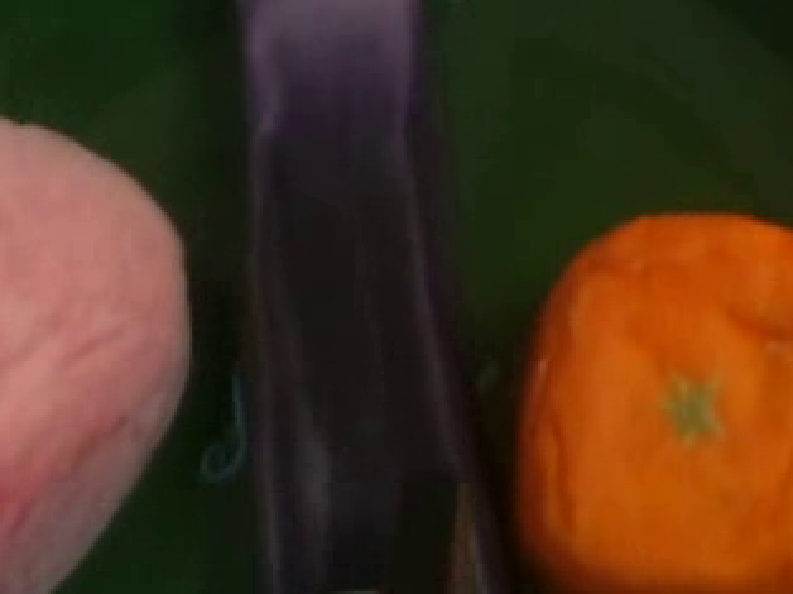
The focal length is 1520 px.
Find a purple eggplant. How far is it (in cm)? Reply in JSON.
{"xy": [354, 385], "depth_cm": 22.7}
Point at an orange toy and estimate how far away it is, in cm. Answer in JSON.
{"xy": [703, 385], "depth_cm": 21.0}
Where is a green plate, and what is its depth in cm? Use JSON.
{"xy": [680, 26], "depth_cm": 26.5}
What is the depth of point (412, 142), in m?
0.240
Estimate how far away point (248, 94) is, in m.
0.243
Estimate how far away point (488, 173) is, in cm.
26.1
